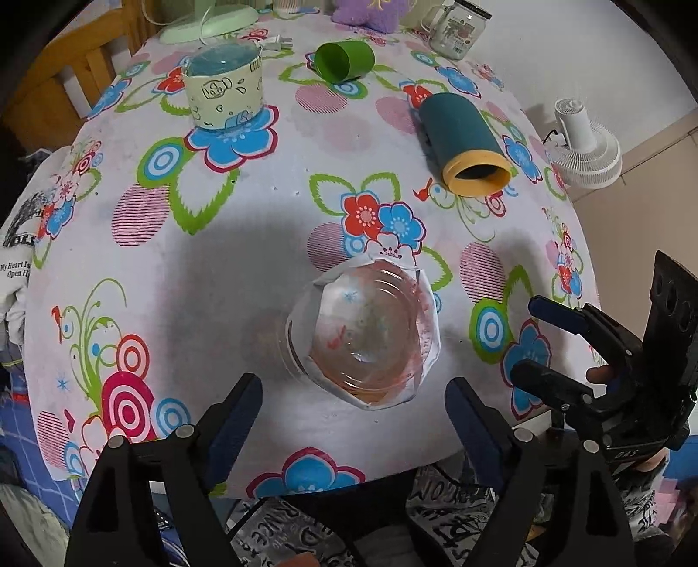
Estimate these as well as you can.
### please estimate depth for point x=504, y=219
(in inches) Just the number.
9.4

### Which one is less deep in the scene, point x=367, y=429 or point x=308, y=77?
point x=367, y=429

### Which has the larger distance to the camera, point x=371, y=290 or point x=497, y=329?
point x=497, y=329

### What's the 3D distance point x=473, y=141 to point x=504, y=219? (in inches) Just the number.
3.8

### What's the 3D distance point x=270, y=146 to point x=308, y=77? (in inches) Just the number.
4.8

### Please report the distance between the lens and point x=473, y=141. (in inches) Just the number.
7.0

